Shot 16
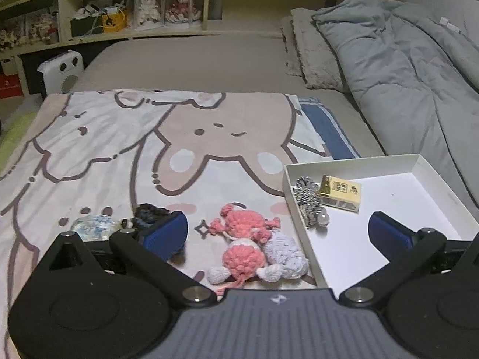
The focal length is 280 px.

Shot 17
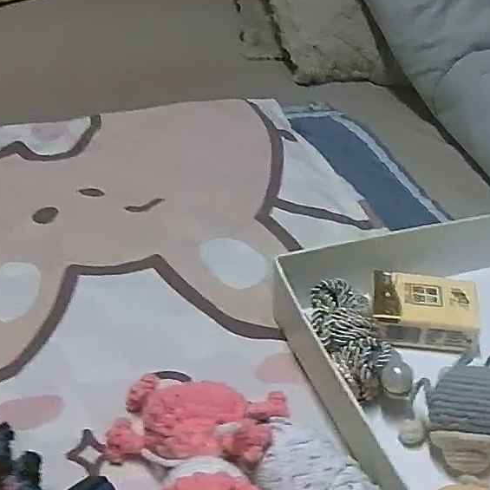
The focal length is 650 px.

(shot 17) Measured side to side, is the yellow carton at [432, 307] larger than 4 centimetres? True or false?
True
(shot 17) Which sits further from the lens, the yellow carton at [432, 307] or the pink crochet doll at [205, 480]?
The yellow carton
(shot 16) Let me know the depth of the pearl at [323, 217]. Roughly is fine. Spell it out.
Forty centimetres
